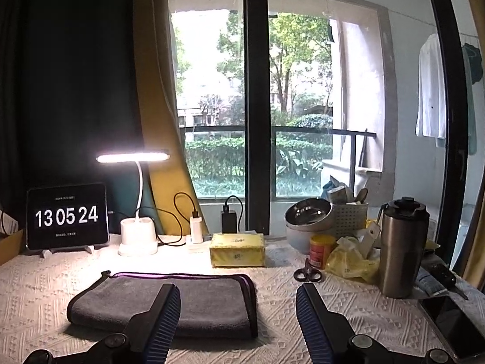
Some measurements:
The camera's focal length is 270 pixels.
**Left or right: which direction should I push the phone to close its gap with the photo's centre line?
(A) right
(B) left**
(B)

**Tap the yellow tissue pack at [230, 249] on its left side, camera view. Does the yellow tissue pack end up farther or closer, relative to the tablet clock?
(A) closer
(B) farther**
(B)

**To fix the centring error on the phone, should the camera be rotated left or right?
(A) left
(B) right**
(B)

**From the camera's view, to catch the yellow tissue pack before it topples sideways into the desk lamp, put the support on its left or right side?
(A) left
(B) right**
(A)

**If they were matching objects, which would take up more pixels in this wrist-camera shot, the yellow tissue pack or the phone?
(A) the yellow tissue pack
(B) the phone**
(B)

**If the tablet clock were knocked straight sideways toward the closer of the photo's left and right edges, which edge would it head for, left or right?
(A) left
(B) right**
(A)

